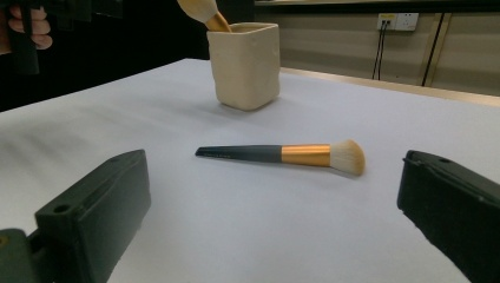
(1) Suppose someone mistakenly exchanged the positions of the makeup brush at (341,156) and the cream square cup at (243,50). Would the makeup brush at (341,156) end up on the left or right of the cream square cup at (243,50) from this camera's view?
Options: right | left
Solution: left
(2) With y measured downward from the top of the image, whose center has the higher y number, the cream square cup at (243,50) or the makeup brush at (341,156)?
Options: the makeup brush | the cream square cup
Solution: the makeup brush
